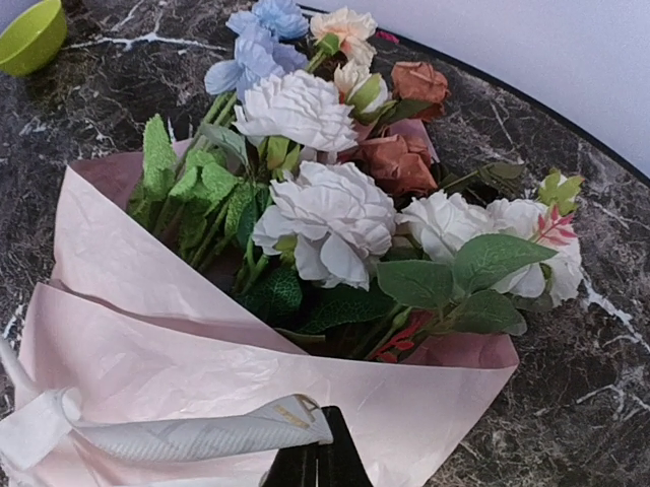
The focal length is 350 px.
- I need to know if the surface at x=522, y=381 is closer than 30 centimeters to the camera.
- yes
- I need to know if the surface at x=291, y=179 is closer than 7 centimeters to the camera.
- no
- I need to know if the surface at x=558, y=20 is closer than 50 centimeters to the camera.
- yes
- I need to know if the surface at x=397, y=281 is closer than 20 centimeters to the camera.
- yes
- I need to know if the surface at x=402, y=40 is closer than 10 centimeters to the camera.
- no
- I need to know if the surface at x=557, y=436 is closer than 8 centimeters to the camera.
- no
